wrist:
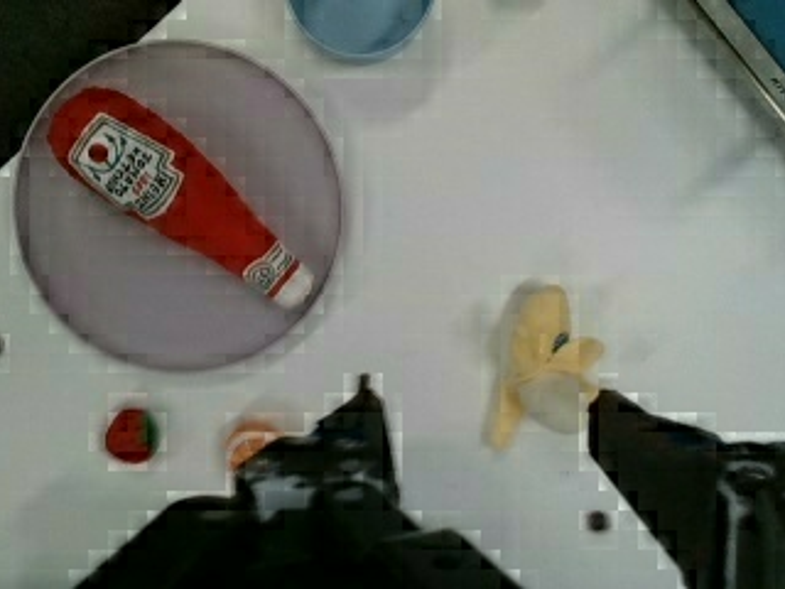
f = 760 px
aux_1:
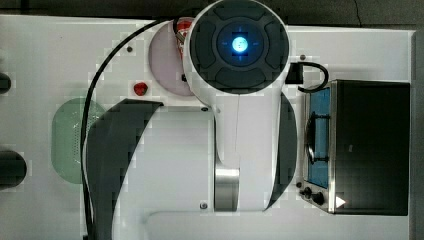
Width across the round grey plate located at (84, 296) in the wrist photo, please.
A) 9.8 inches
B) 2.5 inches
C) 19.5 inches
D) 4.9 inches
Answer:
A
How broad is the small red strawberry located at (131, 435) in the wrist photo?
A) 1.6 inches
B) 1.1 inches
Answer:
A
